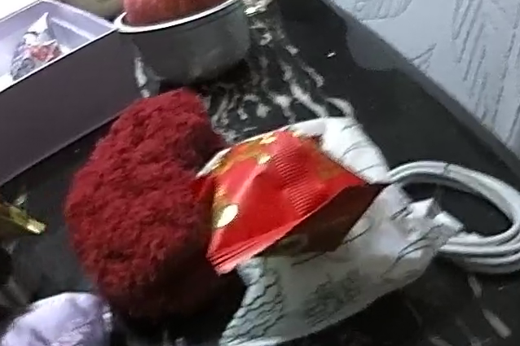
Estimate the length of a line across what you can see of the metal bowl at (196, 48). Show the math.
True span ≈ 7.6 cm
Edge pixels: (139, 53), (248, 21)
Apparent span = sqrt((248 - 139)^2 + (53 - 21)^2) = 114 px
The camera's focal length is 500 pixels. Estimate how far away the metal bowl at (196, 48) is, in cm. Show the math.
Distance = focal length * true span / apparent span = 500 * 7.6 / 114 = 33.3 cm
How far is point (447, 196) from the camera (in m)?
0.207
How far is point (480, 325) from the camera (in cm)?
15.9
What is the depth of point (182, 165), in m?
0.200
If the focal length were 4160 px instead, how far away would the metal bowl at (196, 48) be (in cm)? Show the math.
Distance = focal length * true span / apparent span = 4160 * 7.6 / 114 = 277.3 cm
